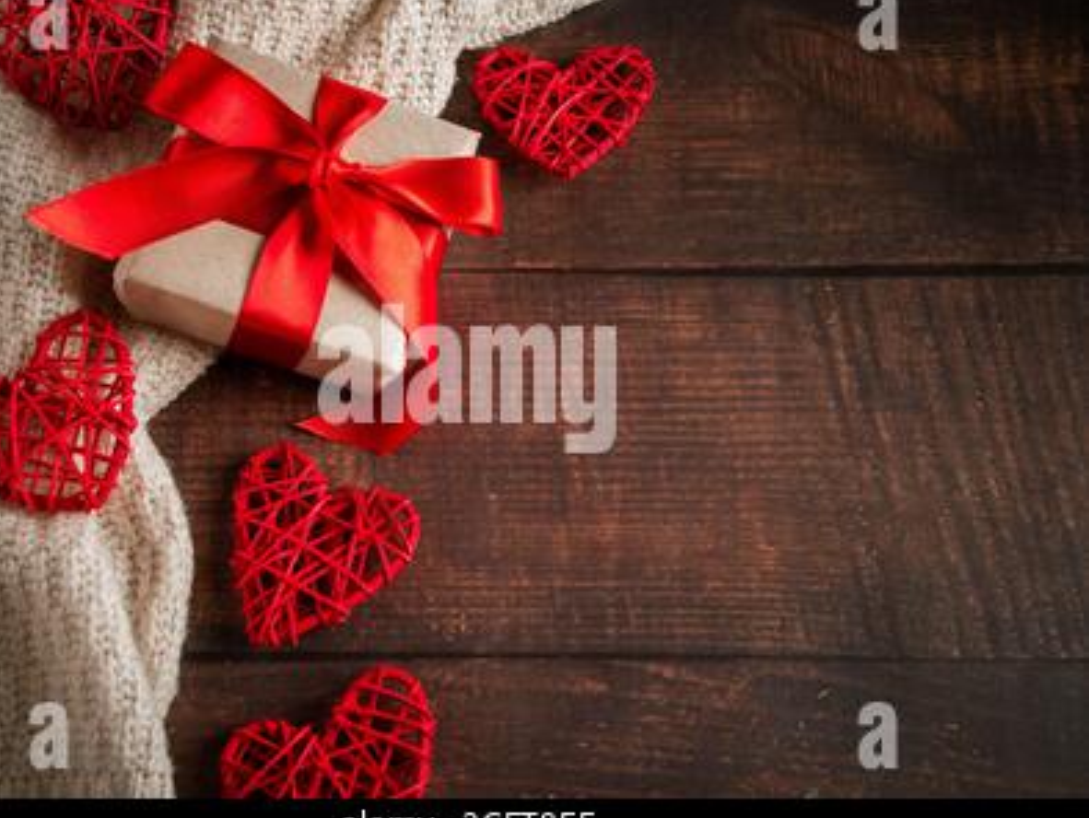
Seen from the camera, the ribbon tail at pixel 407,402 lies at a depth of 24.5 inches.
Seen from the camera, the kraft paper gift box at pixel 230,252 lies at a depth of 23.3 inches.
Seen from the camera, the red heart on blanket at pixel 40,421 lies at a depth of 23.0 inches.
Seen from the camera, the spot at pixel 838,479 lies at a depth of 24.8 inches.
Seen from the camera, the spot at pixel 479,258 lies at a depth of 25.5 inches.
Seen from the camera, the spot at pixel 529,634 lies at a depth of 24.1 inches.
